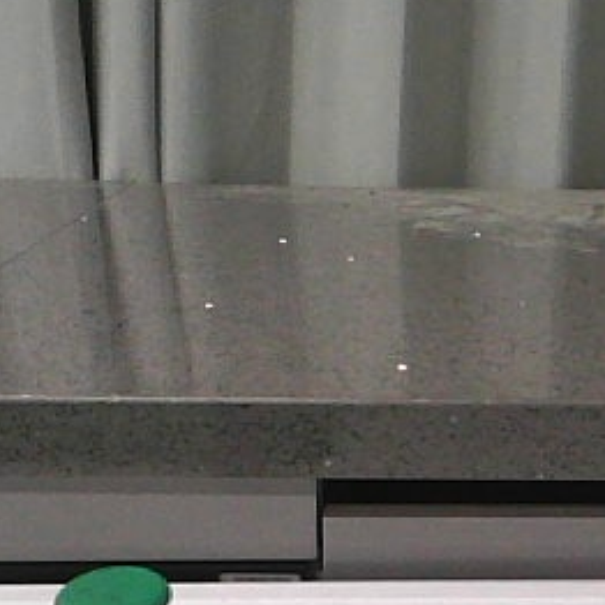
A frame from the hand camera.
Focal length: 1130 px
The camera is 279 millimeters above the table.
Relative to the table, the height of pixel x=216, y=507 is 36 millimeters.
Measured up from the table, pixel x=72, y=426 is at 85 millimeters.
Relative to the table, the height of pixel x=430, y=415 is 92 millimeters.
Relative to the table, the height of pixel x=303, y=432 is 83 millimeters.
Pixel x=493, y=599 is 0 millimeters above the table.
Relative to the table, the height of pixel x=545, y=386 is 98 millimeters.
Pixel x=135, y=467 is 65 millimeters above the table.
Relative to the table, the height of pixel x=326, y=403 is 97 millimeters.
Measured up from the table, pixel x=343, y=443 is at 77 millimeters.
